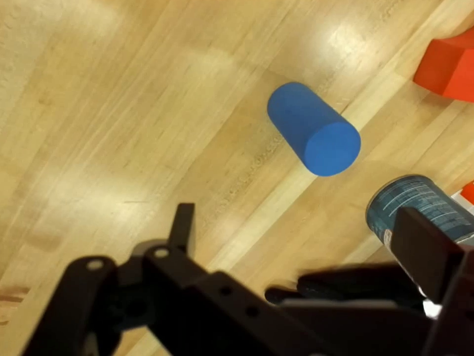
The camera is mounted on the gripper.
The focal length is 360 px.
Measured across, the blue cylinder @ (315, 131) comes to 0.035 m.
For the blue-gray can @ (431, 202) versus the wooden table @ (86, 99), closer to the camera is the wooden table.
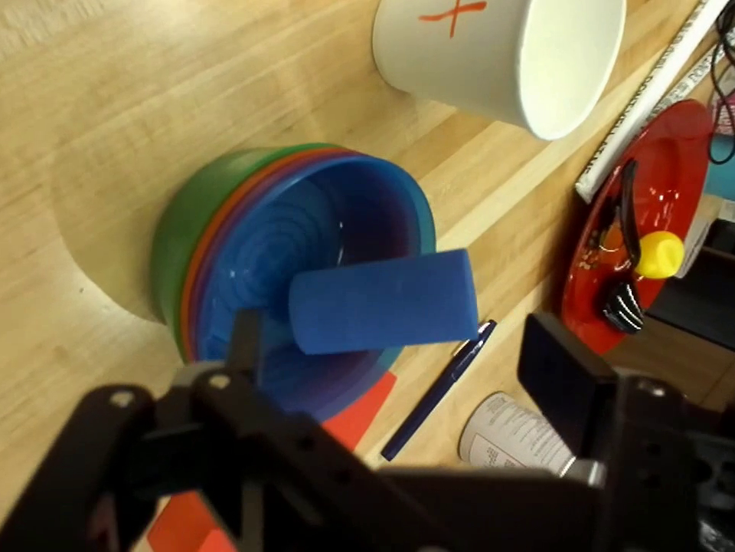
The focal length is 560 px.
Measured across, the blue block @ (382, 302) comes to 0.035 m.
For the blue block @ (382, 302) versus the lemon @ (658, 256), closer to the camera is the blue block.
